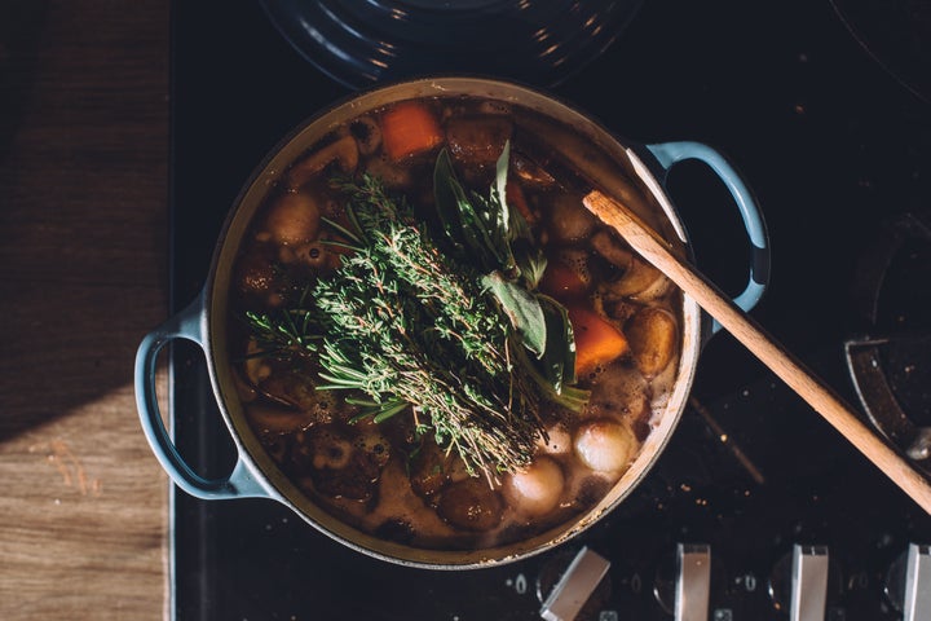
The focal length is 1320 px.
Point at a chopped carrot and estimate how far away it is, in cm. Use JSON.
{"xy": [595, 339], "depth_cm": 66.1}
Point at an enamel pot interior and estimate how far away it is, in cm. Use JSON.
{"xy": [586, 159], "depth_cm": 68.0}
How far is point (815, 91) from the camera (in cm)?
70.4
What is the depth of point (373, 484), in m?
0.68
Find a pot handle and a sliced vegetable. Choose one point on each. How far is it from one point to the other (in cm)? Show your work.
Pot handle: pixel (154, 415), depth: about 64.4 cm
Sliced vegetable: pixel (325, 158), depth: about 67.4 cm
Difference across the image: about 15.2 cm
Depth difference = 67.4 - 64.4 = 3.0 cm
Total distance = sqrt(difference across the image^2 + depth difference^2) = sqrt(15.2^2 + 3.0^2) = 15.5 cm
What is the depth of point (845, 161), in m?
0.70
